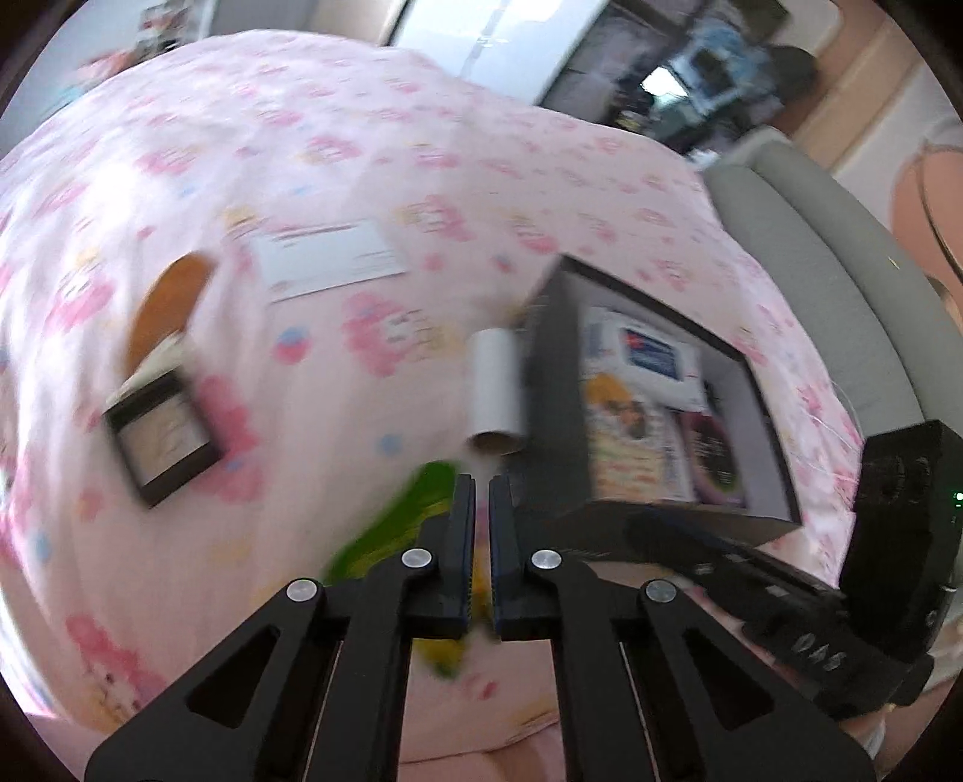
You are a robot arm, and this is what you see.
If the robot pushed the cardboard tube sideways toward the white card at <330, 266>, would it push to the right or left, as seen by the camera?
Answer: left
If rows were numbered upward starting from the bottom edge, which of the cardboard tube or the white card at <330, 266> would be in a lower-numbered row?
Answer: the cardboard tube
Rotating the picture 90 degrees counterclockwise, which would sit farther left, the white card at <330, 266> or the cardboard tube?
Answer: the white card
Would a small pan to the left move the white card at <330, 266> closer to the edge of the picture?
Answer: no
